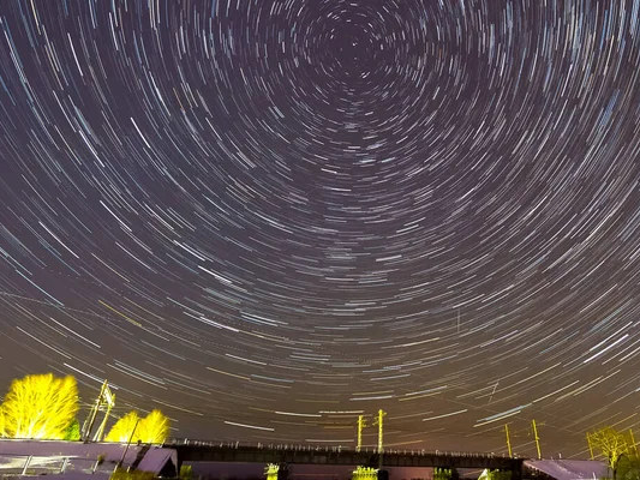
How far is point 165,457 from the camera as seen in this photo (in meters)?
53.2

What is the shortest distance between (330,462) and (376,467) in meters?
7.29

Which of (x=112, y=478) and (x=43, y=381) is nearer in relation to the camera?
(x=112, y=478)

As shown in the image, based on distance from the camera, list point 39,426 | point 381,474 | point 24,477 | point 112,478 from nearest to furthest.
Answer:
point 24,477
point 112,478
point 39,426
point 381,474

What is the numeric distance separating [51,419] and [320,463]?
124 feet

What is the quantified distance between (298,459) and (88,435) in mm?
35892

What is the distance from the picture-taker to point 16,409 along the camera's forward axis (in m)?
55.8

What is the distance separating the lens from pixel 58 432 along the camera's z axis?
188 ft

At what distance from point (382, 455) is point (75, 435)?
4473 cm

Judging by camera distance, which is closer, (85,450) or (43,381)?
(85,450)

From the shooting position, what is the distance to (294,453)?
237 ft

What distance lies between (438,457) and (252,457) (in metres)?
30.7

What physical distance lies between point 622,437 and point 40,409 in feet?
225

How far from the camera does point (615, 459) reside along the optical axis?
55.5 meters

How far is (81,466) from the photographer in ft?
128

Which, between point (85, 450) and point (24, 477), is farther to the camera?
point (85, 450)

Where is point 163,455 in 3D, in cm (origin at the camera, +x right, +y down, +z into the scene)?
(-1728, 2371, 5367)

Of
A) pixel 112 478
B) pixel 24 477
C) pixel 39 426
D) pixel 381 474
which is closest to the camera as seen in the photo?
pixel 24 477

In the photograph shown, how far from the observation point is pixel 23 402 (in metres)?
56.4

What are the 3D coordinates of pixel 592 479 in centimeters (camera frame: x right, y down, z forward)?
(3472, 3034, 6182)

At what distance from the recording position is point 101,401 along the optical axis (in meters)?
51.9

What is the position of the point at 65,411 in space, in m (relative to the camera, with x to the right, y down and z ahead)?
(-30.81, 20.54, 58.65)

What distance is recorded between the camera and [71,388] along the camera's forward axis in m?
61.0
